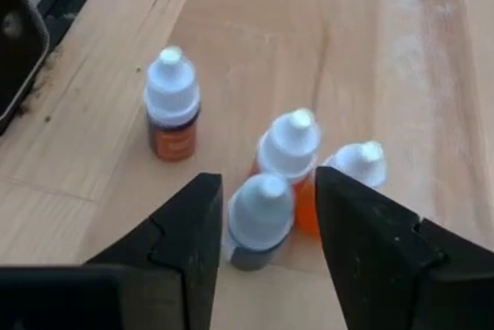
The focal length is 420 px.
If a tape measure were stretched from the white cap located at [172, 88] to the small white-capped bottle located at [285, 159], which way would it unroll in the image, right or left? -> Right.
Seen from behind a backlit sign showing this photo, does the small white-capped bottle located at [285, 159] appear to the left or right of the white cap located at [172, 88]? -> Left.
